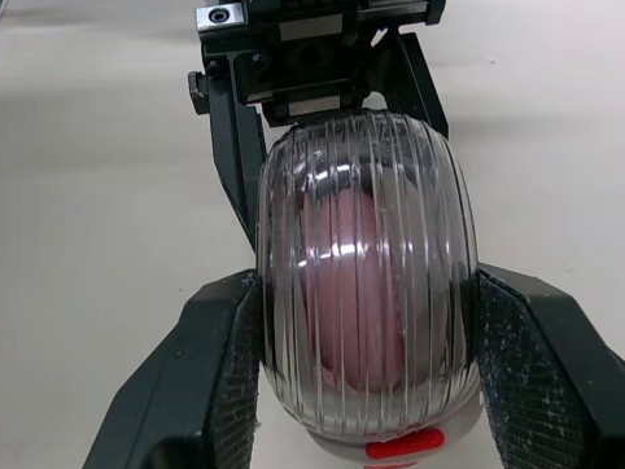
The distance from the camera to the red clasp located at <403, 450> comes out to 0.099 metres.
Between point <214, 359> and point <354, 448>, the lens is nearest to point <214, 359>.
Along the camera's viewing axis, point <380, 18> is 0.155 metres out.
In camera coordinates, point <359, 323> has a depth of 0.089 metres.
